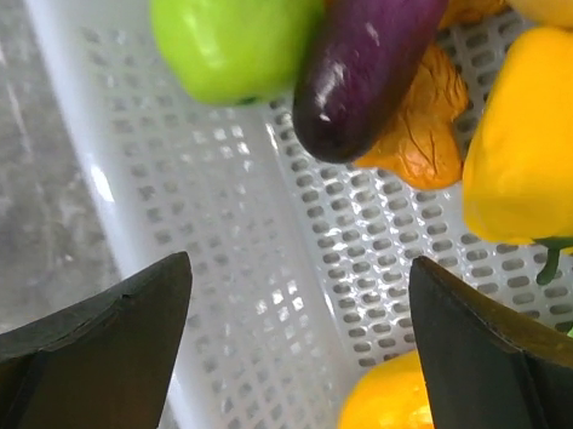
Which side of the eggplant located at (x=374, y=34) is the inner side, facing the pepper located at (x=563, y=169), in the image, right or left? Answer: right
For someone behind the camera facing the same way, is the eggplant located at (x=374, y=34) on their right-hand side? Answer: yes
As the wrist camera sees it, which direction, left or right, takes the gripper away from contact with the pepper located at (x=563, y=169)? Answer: left
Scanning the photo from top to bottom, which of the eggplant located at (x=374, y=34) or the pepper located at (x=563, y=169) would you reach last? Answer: the pepper
